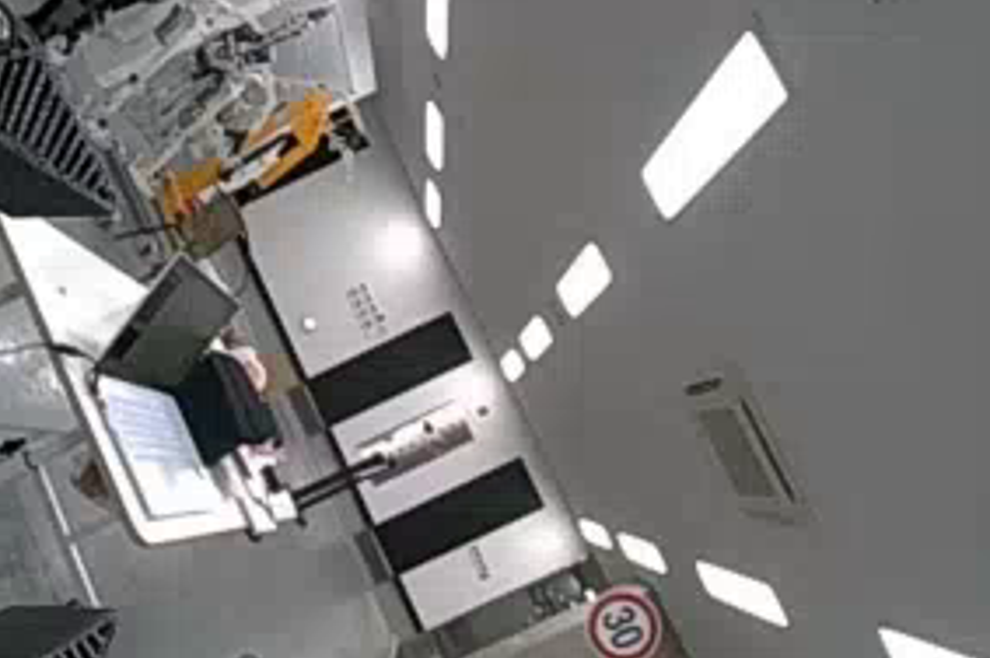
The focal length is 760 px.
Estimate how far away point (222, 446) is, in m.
1.498
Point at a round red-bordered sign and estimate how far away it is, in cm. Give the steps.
Location: (624, 624)
Opposite edges: (585, 624), (662, 624)
Apparent size = 662 - 585 = 77 px
Physical size ≈ 47.4 cm
Distance from the camera = focal length · physical size / apparent size = 760 · 47.4 / 77 = 467.8 cm
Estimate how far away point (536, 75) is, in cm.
464.0
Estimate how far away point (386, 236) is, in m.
9.032
